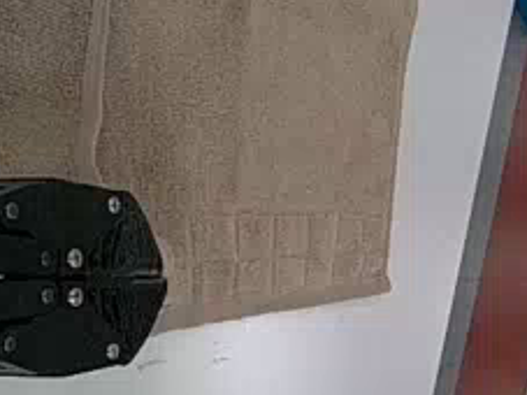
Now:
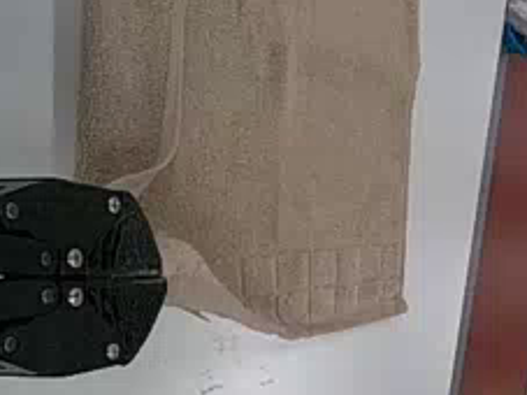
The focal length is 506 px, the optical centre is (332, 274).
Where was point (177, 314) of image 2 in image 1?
hidden
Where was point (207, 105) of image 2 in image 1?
[151, 29]
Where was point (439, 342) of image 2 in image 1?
[427, 328]
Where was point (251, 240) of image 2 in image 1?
[204, 195]
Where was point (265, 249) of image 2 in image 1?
[221, 207]
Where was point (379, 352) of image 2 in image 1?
[356, 333]
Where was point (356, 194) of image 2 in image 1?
[335, 153]
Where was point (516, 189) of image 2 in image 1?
out of view
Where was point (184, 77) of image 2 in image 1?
out of view
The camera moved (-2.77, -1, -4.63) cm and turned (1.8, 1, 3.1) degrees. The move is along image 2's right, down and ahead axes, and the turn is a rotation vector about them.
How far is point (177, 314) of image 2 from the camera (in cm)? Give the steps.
Same point in image 1: hidden, so can't triangulate
Estimated depth ≈ 31.6 cm
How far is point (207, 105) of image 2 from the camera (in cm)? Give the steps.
Same point in image 1: (151, 29)
Lens distortion: small
With the camera's turn undone = (151, 29) rotated by (-1.8, -1, -3.1) degrees = (131, 57)
Shift in x = 131 - 207 = -76 px
Pixels from centre = 131 - 332 = -201 px
Depth = (focal length * move right - pixels from centre * move ahead) / shift = (506 * (-2.77) - (-201) * (-4.63)) / (-76) = (-1401.62 - 930.63) / (-76) = -2332.25 / (-76) = 30.7 cm
